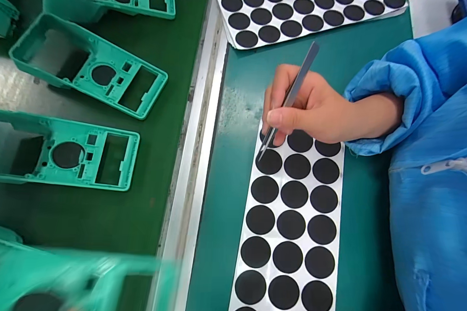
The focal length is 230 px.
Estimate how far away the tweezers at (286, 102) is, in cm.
23.0
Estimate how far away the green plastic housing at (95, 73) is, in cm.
31.1
